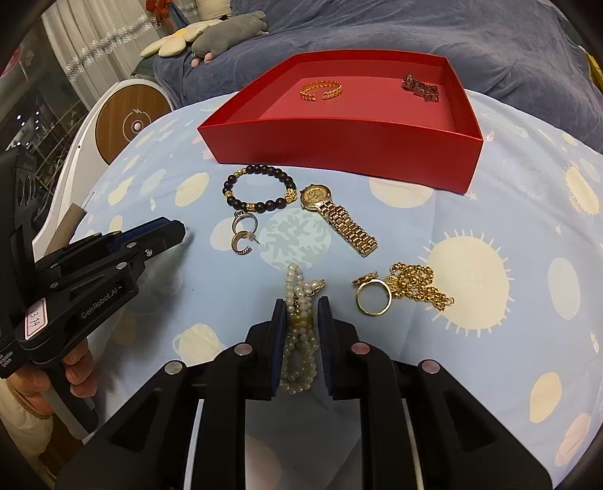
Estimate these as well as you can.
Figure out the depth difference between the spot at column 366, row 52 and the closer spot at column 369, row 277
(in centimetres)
11.5
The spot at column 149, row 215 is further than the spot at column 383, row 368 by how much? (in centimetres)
15.6
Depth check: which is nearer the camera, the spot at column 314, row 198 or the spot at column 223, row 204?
spot at column 314, row 198
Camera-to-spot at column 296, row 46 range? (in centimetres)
61.0
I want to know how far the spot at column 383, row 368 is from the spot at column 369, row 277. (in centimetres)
6.8
